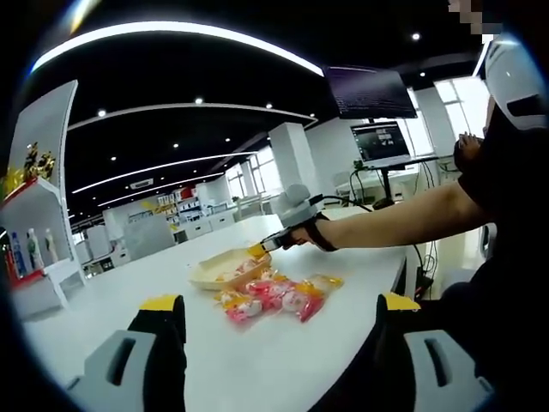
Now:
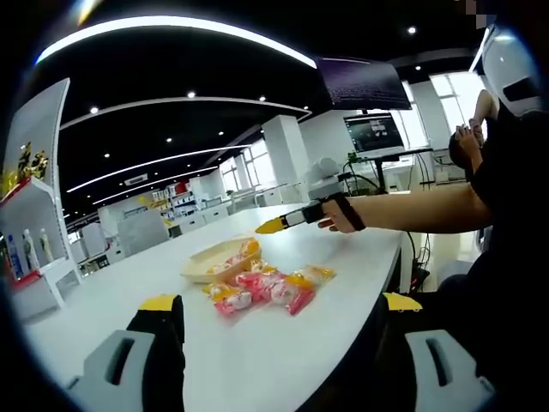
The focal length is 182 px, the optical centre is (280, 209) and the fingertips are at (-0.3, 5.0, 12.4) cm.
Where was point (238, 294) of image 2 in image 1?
[249, 302]
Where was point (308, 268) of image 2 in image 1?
[317, 276]
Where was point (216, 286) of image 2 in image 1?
[227, 293]
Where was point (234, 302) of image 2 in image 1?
[245, 309]
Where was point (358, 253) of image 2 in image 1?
[363, 263]
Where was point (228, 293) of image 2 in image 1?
[239, 301]
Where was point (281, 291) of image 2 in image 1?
[292, 299]
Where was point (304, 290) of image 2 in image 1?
[313, 298]
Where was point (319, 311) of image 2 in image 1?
[328, 318]
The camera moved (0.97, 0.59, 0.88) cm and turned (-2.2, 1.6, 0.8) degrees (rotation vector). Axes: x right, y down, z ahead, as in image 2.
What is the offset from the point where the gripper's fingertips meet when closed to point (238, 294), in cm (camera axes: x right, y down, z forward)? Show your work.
In image 1: (249, 302)
Lens distortion: small
With the camera's turn undone = (249, 302) rotated by (2.2, -1.6, -0.8) degrees = (246, 294)
Disparity in x = 246 - 238 = 8 px, too small to triangulate
Depth by eye ≈ 24.4 cm
Right of the camera ≈ -6.3 cm
Down from the camera ≈ 12.6 cm
Offset = (right, down, depth) - fingertips = (-6.3, 12.6, 24.4) - (-0.3, 5.0, 12.4) = (-6.0, 7.6, 12.0) cm
Between the fingers? no
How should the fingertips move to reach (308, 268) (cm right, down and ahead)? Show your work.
In image 1: (317, 276)
Lens distortion: small
With the camera's turn undone = (317, 276) rotated by (2.2, -1.6, -0.8) degrees = (312, 267)
Disparity in x = 312 - 308 = 4 px, too small to triangulate
Depth by eye ≈ 26.9 cm
Right of the camera ≈ 4.3 cm
Down from the camera ≈ 9.0 cm
Offset = (right, down, depth) - fingertips = (4.3, 9.0, 26.9) - (-0.3, 5.0, 12.4) = (4.6, 4.0, 14.5) cm
Between the fingers? no
